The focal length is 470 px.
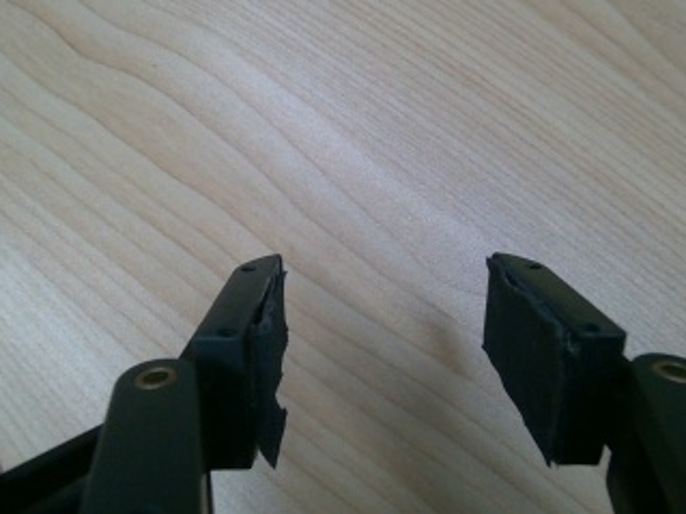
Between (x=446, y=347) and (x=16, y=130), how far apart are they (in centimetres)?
14.0

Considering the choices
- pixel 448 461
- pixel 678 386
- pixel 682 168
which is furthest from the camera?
pixel 682 168

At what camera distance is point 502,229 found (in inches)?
5.14

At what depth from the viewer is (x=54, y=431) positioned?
0.116 metres

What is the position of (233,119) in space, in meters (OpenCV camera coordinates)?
(-0.033, -0.041, 0.140)

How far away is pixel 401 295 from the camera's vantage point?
0.411ft

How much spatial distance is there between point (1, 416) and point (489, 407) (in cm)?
12.3

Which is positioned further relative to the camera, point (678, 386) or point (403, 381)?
point (403, 381)

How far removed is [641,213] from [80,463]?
5.71 inches

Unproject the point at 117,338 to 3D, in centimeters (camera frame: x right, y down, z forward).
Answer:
(-5.9, 2.1, 12.2)

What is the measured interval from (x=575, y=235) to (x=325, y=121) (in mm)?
79

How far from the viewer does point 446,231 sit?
130 mm

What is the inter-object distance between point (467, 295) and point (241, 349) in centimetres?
7.4

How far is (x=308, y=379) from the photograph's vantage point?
11.9cm

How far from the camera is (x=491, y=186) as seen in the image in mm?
134

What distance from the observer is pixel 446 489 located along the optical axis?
0.112 metres

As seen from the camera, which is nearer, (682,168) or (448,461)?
(448,461)

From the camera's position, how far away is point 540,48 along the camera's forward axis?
14.7 centimetres

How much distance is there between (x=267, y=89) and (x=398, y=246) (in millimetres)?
63

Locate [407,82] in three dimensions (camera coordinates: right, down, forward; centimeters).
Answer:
(2.0, -5.4, 14.4)

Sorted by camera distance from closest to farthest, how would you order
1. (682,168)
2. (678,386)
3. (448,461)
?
1. (678,386)
2. (448,461)
3. (682,168)

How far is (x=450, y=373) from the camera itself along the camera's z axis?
120 mm
